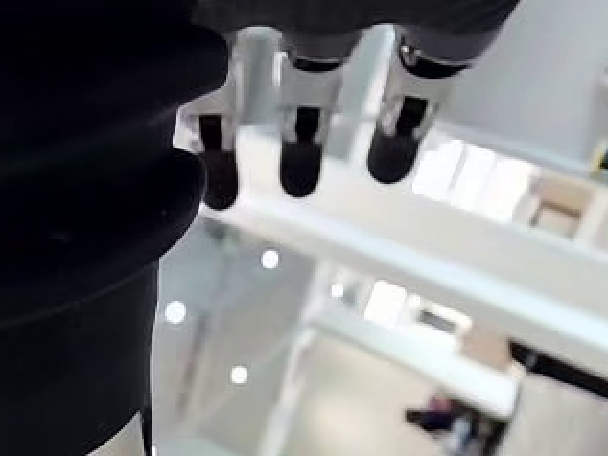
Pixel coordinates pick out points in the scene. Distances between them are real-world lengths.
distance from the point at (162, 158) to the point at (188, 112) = 8.3 centimetres
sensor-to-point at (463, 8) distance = 7.8 centimetres
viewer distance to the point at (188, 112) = 14.1 centimetres
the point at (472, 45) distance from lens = 9.3 centimetres
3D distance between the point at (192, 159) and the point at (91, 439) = 3.4 centimetres
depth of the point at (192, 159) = 6.6 centimetres
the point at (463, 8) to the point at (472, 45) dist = 1.6 centimetres
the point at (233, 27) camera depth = 8.1 centimetres
